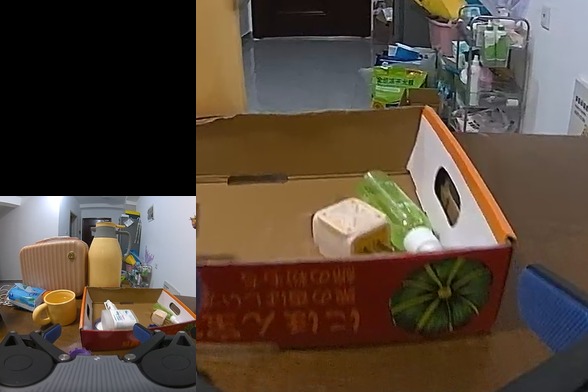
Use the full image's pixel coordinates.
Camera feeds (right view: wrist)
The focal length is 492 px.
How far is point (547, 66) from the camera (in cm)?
173.7
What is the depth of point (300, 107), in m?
3.05
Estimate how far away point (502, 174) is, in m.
0.49
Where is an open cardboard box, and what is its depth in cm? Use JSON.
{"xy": [294, 296], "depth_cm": 25.4}
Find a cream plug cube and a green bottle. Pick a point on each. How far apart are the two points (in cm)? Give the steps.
Cream plug cube: pixel (349, 226), depth ≈ 34.2 cm
Green bottle: pixel (393, 210), depth ≈ 37.1 cm
Gap across the image ≈ 3.4 cm
Depth gap = 37.1 - 34.2 = 2.9 cm
Distance = sqrt(gap across the image^2 + depth gap^2) = sqrt(3.4^2 + 2.9^2) = 4.5 cm
